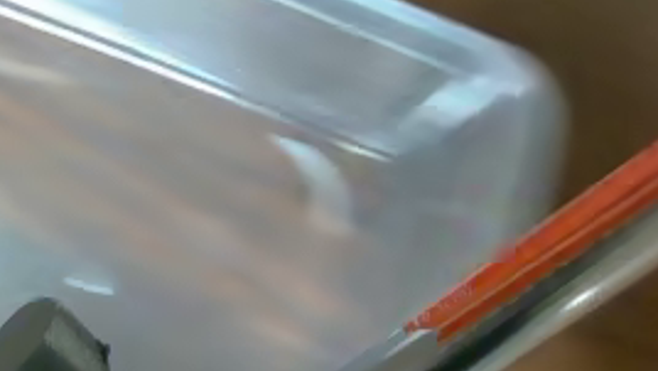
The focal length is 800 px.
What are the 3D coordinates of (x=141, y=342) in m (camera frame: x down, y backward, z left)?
(0.056, -0.276, 0.067)

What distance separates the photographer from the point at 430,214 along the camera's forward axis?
0.312 metres

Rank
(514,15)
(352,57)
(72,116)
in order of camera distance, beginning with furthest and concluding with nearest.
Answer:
(514,15)
(72,116)
(352,57)

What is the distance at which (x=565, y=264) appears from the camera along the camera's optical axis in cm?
8.5

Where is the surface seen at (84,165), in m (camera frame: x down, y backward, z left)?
(-0.007, -0.279, 0.088)

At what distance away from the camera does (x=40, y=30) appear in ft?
0.925

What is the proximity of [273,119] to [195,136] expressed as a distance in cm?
3.0

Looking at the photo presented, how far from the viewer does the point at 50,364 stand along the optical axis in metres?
0.078

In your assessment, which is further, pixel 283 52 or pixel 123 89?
pixel 123 89

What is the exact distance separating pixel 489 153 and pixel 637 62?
15.3 centimetres

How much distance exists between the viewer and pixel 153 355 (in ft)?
0.907

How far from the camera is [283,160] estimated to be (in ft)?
0.981

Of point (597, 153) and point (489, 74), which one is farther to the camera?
point (597, 153)

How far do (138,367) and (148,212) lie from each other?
2.19 inches

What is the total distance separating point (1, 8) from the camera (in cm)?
27.9

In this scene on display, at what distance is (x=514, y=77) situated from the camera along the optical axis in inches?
8.39

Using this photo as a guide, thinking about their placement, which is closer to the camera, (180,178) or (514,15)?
(180,178)

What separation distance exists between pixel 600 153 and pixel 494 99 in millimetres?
134

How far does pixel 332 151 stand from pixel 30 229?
115mm

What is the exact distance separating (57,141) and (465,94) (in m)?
0.145

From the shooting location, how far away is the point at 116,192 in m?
0.281

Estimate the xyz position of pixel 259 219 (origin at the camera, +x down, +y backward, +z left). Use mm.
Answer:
(13, -294, 27)

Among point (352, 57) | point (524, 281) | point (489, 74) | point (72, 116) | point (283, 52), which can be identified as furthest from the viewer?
point (72, 116)
